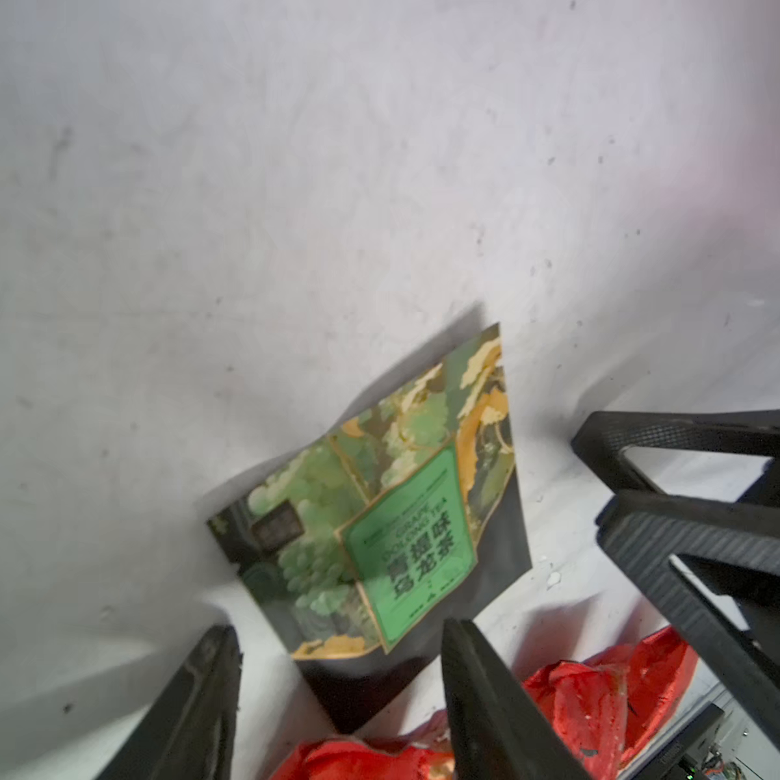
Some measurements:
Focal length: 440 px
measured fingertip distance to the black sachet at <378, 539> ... 24 mm
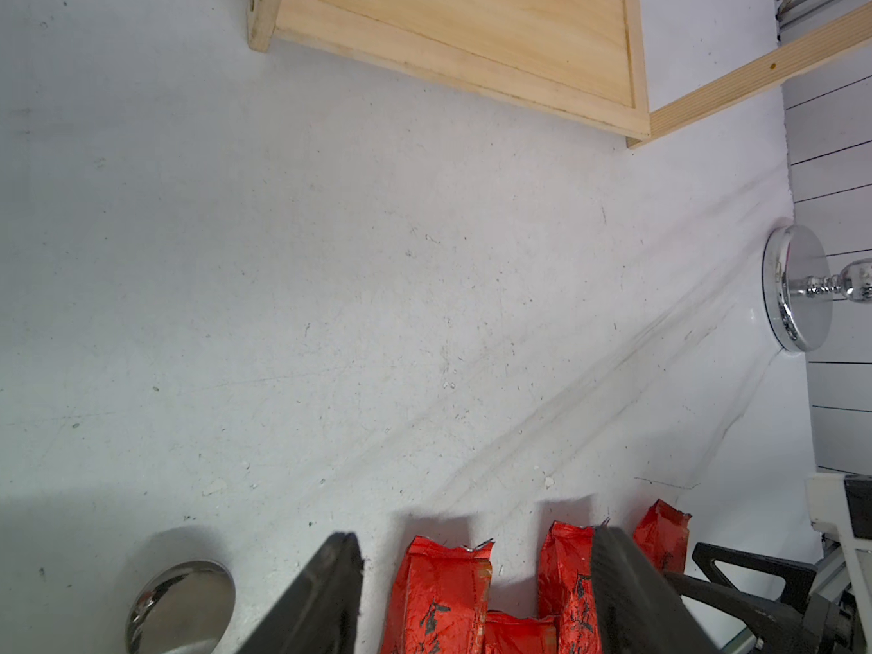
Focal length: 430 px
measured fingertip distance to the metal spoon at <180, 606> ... 143 mm
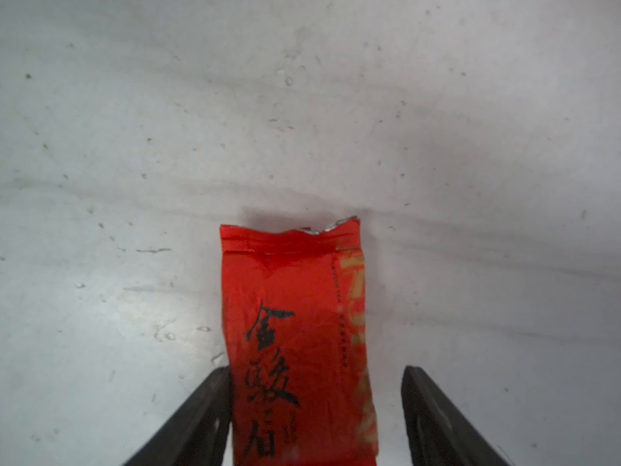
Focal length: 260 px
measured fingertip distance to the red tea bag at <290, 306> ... 30 mm
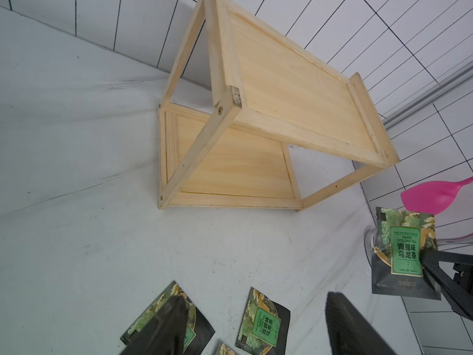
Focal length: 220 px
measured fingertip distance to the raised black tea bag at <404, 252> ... 222 mm
